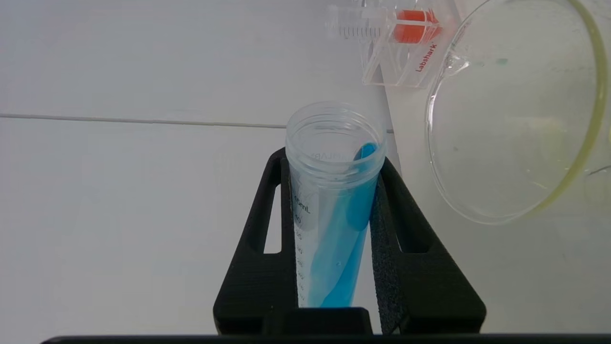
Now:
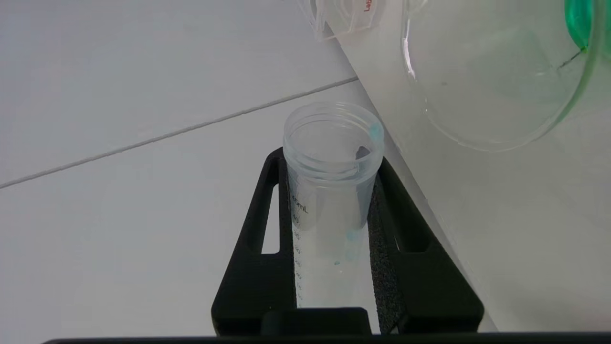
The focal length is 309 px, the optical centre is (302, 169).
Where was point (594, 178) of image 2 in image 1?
[593, 299]
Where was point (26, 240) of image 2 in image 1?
[42, 168]
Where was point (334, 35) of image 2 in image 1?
[382, 83]
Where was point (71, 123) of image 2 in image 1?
[123, 82]
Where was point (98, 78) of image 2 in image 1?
[160, 51]
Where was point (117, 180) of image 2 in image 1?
[140, 144]
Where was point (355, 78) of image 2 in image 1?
[391, 131]
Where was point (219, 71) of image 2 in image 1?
[268, 81]
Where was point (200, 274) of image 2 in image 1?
[179, 257]
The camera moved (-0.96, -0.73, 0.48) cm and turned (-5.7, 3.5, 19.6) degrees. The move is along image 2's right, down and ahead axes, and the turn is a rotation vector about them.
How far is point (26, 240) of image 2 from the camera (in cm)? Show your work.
Same point in image 1: (42, 168)
Lens distortion: small
With the camera's turn undone = (42, 168) rotated by (5.7, -3.5, -19.6) degrees = (21, 232)
Disparity in y = 232 - 240 = -8 px, too small to triangulate
Estimated depth ~ 33.2 cm
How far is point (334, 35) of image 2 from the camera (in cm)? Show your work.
Same point in image 1: (382, 83)
Lens distortion: small
With the camera's turn undone = (382, 83) rotated by (5.7, -3.5, -19.6) degrees = (326, 31)
Disparity in x = 326 - 334 = -8 px, too small to triangulate
Estimated depth ~ 32.5 cm
